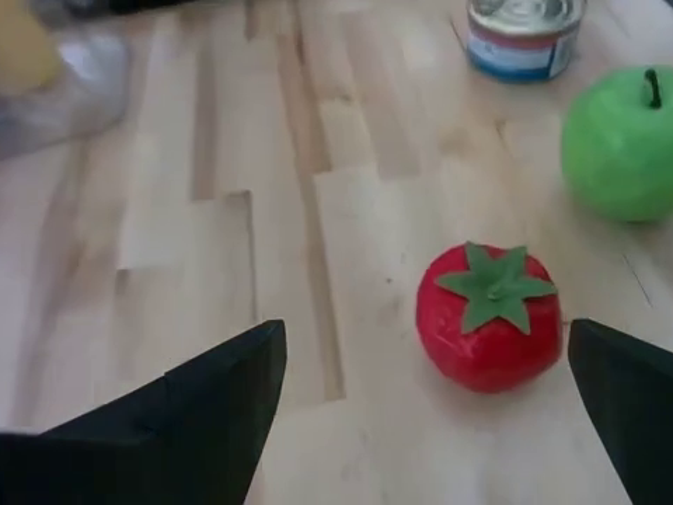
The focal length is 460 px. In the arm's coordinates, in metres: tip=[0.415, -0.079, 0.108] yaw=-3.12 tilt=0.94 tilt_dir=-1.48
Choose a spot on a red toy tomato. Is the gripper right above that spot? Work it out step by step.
Red toy tomato: pixel (490, 327)
Going straight down, the gripper lands at: (436, 444)
Gap right in the image ~ 0.023 m
Gap up in the image ~ 0.032 m
Image right, in the arm's axes = (cos(yaw), sin(yaw)) = (cos(-3.12), sin(-3.12)) = (-1.000, -0.022)
Image up, in the arm's axes = (-sin(yaw), cos(yaw)) = (0.022, -1.000)
Move = gap right * image right + gap up * image up = 0.023 * (-1.000, -0.022) + 0.032 * (0.022, -1.000) = (-0.022, -0.033) m
Target = tip + move = (0.415, -0.079) + (-0.022, -0.033) = (0.393, -0.112) m
Distance to move = sqrt((-0.022)**2 + (-0.033)**2) = 0.040 m
Lined up (within 0.02 m)? 0.040 >= 0.02, so no
